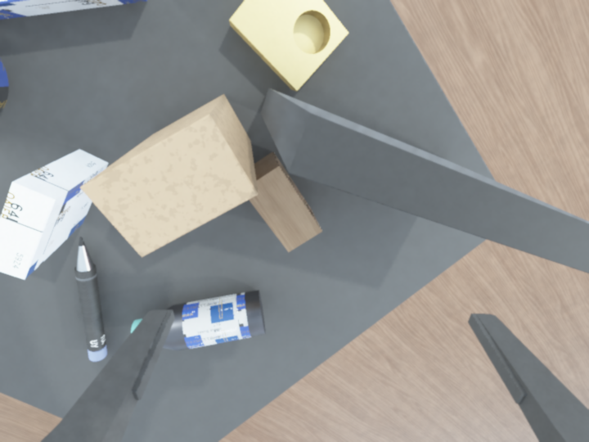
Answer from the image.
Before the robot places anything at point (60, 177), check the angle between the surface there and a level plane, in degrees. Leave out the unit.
90

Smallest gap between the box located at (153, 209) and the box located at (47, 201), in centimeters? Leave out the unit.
4.8

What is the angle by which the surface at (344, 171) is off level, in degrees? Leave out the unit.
0

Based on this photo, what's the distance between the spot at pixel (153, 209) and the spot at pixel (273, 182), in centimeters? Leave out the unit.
11.7

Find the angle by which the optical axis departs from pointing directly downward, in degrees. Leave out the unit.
26

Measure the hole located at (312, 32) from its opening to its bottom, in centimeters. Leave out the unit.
2.2

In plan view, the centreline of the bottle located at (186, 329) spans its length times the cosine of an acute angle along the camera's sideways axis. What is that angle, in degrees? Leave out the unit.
6

